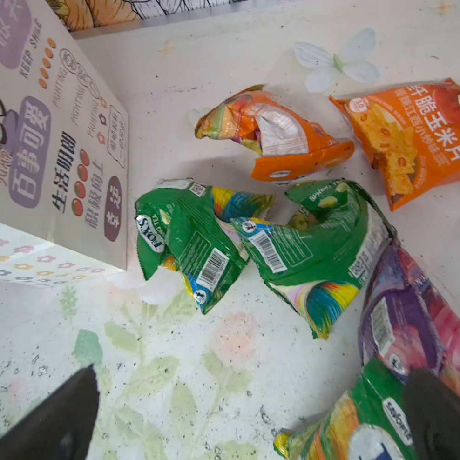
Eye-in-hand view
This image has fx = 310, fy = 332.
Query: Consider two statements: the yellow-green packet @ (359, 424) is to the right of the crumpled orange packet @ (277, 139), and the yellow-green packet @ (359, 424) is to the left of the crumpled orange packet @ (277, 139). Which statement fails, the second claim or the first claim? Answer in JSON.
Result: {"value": "the second claim"}
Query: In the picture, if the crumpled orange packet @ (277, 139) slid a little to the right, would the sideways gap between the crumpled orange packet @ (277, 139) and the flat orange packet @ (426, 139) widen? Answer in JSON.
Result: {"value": "no"}
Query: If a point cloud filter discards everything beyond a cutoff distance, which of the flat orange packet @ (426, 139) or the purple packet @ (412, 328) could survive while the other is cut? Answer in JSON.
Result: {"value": "the purple packet"}
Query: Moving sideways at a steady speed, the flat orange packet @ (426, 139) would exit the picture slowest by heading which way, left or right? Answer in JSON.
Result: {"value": "left"}
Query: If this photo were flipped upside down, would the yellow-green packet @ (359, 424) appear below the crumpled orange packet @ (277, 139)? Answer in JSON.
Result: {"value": "no"}
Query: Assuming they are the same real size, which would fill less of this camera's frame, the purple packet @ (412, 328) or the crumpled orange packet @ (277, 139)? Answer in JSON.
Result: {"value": "the crumpled orange packet"}
